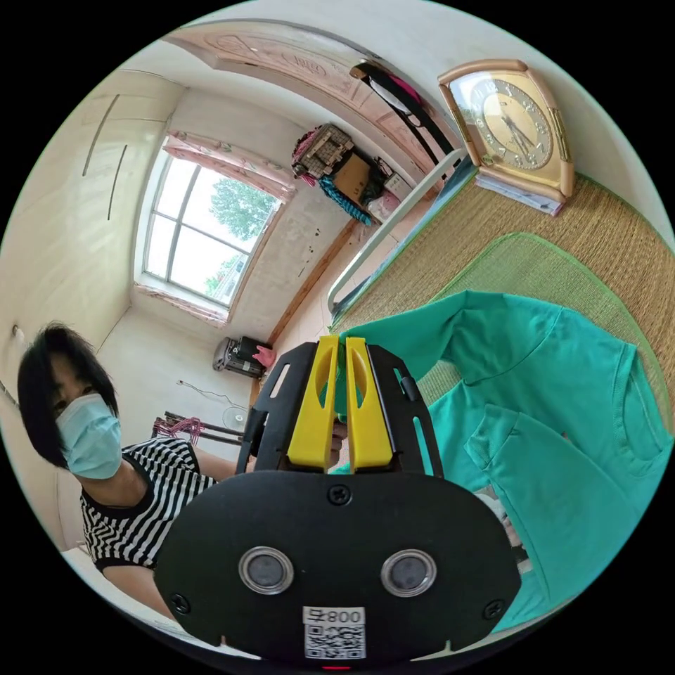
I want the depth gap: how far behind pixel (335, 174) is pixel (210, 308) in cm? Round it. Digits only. 170
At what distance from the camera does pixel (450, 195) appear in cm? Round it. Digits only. 48
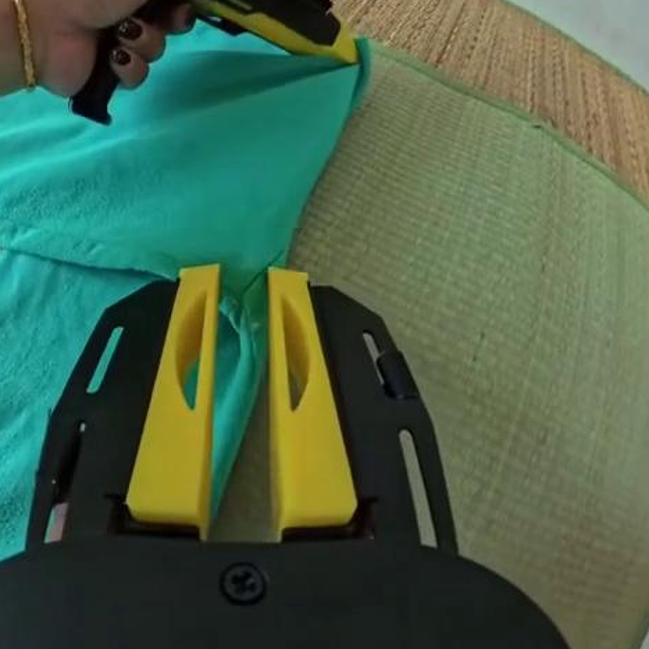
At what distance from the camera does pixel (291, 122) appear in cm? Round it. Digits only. 25
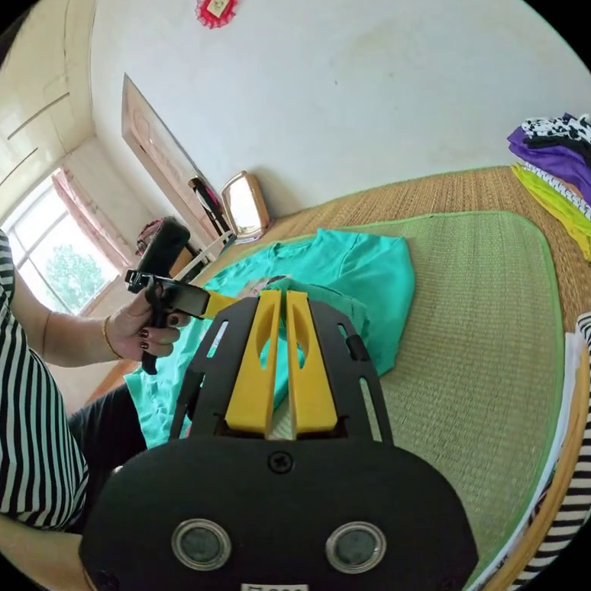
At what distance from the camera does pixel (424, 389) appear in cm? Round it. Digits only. 21
